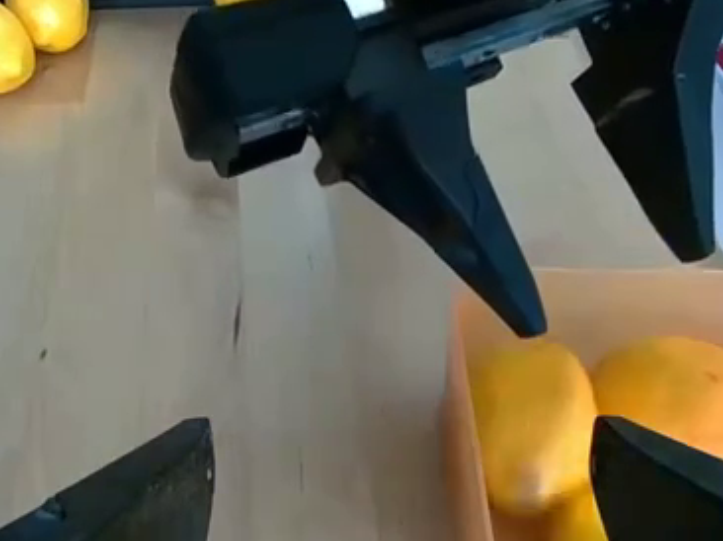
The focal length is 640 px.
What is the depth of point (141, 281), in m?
0.320
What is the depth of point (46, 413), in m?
0.276
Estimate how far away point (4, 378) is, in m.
0.286
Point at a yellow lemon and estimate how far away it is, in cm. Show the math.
Position in the image: (66, 18)
Edge pixels: (20, 20), (87, 20)
Size in pixels = 87 - 20 = 67 px
True size ≈ 4.1 cm
Depth = focal length · true size / size in pixels = 640 · 4.1 / 67 = 39.2 cm
